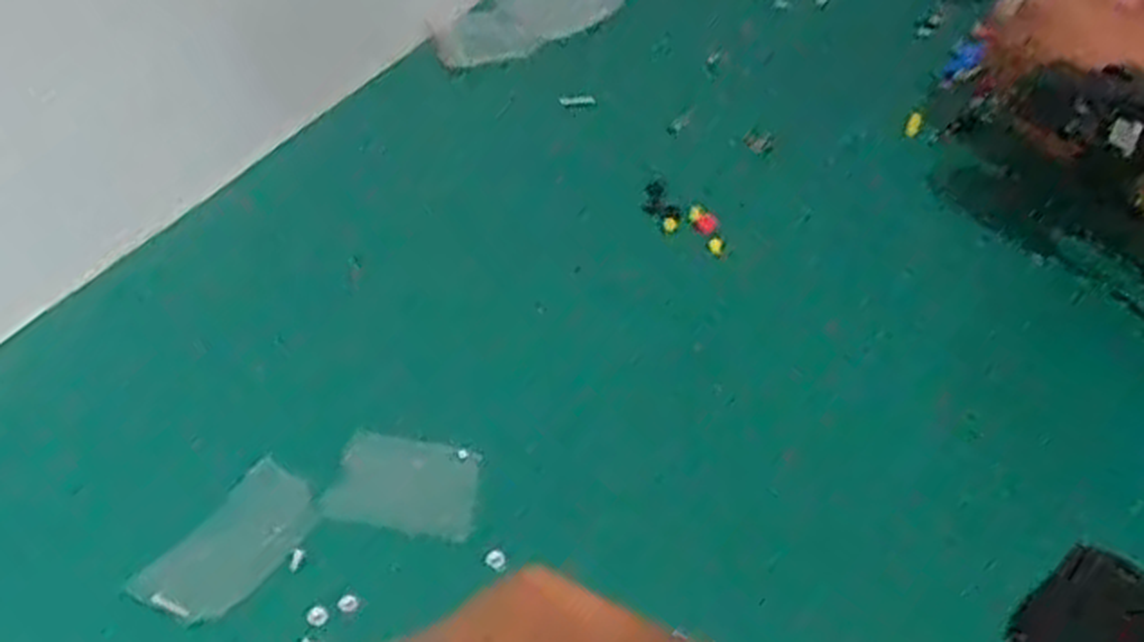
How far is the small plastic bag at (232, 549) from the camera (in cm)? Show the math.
Edges: (163, 610), (305, 481)
Real size ≈ 7.5 cm
Apparent size = √((305 − 163)² + (610 − 481)²) = 192 px
Focal length ≈ 1140 px
Distance = focal length × real size ÷ apparent size = 1140 × 7.5 ÷ 192 = 44.5 cm
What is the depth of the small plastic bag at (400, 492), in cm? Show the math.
Edges: (324, 492), (474, 518)
Real size ≈ 6.2 cm
Apparent size = √((474 − 324)² + (518 − 492)²) = 152 px
Distance = focal length × real size ÷ apparent size = 1140 × 6.2 ÷ 152 = 46.5 cm
